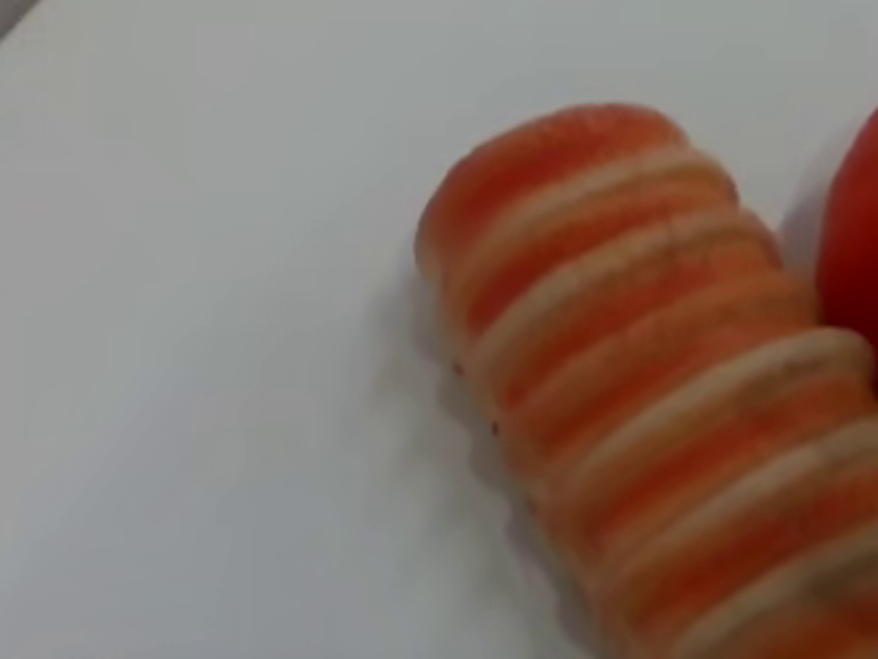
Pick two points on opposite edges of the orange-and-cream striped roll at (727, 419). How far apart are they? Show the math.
Actual span ≈ 6.1 cm
Edges: (543, 536), (858, 337)
Span in pixels = sqrt((858 - 543)^2 + (536 - 337)^2) = 373 px
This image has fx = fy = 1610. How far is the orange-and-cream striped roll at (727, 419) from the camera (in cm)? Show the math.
Depth = focal length * actual span / span in pixels = 1610 * 6.1 / 373 = 26.3 cm
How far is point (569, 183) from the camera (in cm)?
27.9
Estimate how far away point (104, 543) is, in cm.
30.0
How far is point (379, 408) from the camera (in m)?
0.307
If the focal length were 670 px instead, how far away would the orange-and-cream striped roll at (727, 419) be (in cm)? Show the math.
Depth = focal length * actual span / span in pixels = 670 * 6.1 / 373 = 11.0 cm
